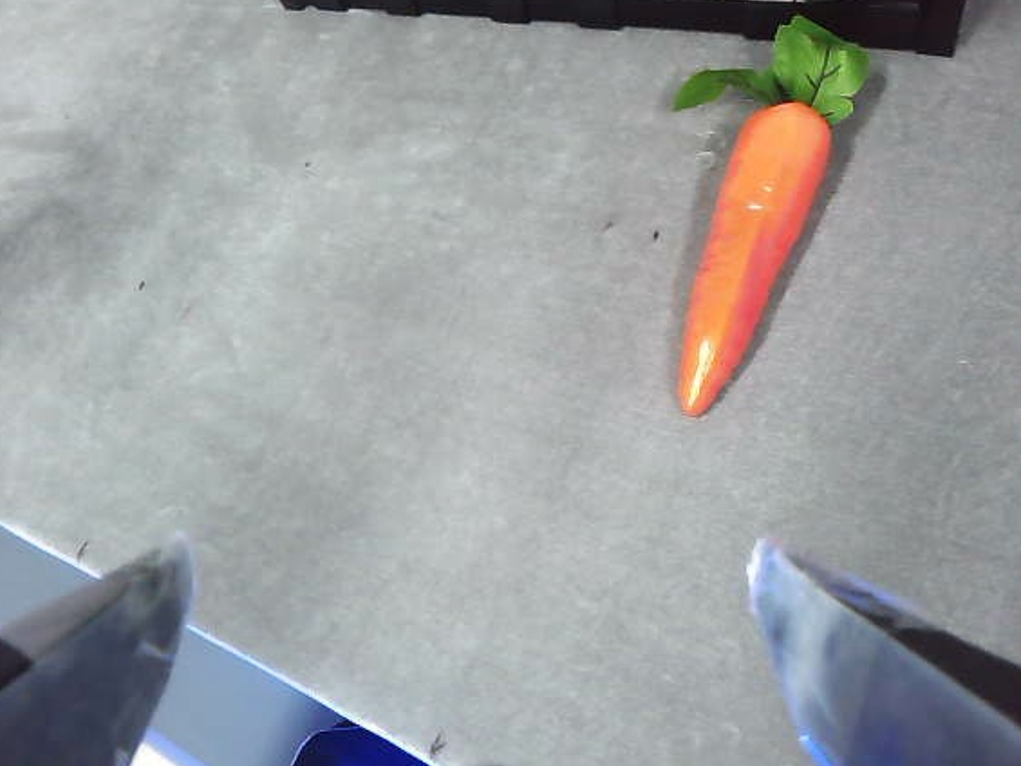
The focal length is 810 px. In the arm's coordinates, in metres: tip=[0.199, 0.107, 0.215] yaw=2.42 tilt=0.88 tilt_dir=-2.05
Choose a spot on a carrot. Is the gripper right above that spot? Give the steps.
Carrot: at (819, 69)
Spot straight below the gripper: (625, 714)
Offset right in the image ≈ 0.111 m
Offset up in the image ≈ 0.260 m
Image right, in the arm's axes = (cos(yaw), sin(yaw)) = (cos(2.42), sin(2.42)) = (-0.751, 0.661)
Image up, in the arm's axes = (-sin(yaw), cos(yaw)) = (-0.661, -0.751)
Move = offset right × image right + offset up × image up = 0.111 × (-0.751, 0.661) + 0.260 × (-0.661, -0.751) = (-0.255, -0.122) m
Goal = tip + move = (0.199, 0.107) + (-0.255, -0.122) = (-0.056, -0.015) m
Length of the move = √((-0.255)² + (-0.122)²) = 0.283 m
Lined up (within 0.02 m)? 0.283 ≥ 0.02, so no
